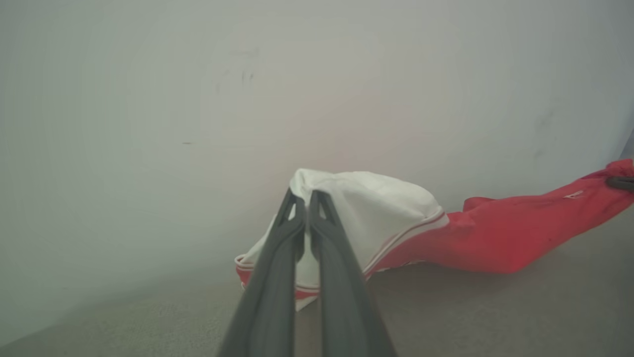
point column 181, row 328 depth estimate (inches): 10
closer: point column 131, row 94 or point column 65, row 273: point column 131, row 94
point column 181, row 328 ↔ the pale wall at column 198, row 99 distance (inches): 12
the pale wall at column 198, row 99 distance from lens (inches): 14
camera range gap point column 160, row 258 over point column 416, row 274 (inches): 5
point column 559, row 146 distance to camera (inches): 23
